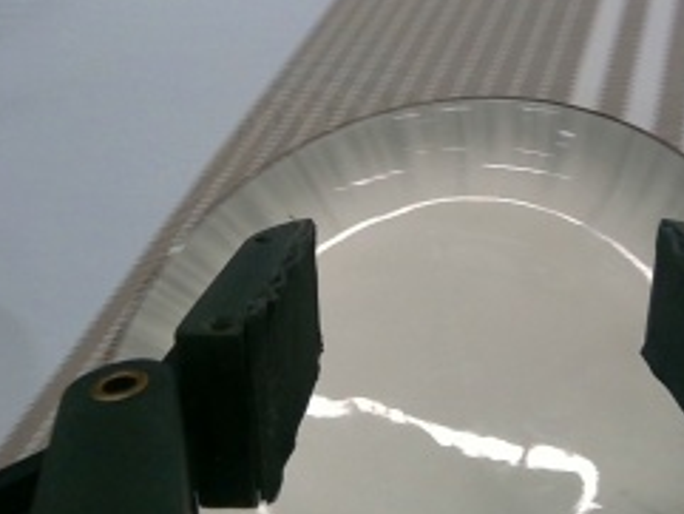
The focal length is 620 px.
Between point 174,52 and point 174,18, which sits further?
point 174,18

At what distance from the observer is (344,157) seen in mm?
220

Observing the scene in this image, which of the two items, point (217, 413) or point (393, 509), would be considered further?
point (393, 509)

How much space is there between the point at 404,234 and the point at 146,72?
22.6 cm

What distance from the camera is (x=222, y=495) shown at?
0.249ft

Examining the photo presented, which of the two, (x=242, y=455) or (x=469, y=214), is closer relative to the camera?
(x=242, y=455)

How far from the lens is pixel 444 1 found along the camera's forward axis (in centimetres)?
31.6

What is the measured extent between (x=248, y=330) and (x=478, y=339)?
0.13 m

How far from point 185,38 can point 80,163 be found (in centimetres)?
10.7

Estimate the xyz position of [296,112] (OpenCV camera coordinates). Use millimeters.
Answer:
(-20, -68, 293)

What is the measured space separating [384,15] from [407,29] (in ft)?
0.08

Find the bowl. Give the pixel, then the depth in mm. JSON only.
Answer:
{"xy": [469, 359], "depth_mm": 182}

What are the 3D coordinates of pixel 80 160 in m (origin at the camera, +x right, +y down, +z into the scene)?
(-0.129, -0.049, 0.328)

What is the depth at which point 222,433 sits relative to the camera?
2.86 inches

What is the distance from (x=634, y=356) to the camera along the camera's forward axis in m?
0.17

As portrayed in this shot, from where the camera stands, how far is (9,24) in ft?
1.58

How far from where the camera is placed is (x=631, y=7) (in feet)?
0.86

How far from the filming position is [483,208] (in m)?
0.20
